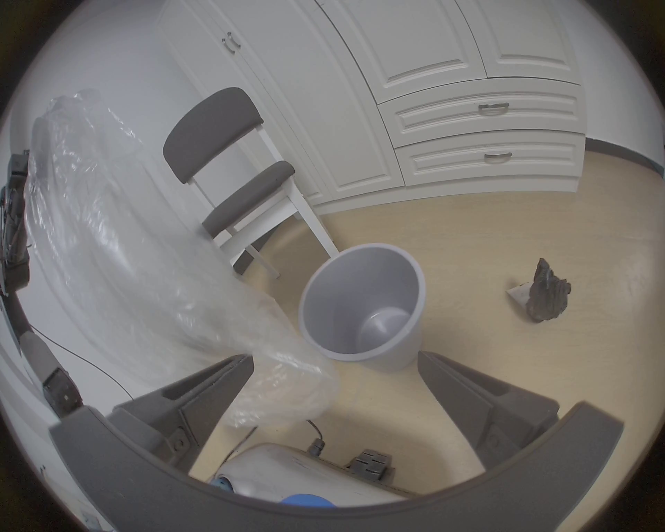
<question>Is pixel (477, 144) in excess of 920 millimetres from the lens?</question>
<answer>No.</answer>
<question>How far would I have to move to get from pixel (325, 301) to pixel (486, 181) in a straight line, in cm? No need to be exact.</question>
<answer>Roughly 79 centimetres in a straight line.</answer>
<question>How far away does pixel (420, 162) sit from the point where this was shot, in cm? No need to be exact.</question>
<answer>About 63 centimetres from the camera.</answer>
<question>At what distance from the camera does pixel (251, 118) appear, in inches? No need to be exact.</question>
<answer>Roughly 19 inches.</answer>
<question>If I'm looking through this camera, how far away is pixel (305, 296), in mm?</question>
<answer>Approximately 351 millimetres.</answer>
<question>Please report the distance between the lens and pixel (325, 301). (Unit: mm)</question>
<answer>Its depth is about 395 millimetres.</answer>
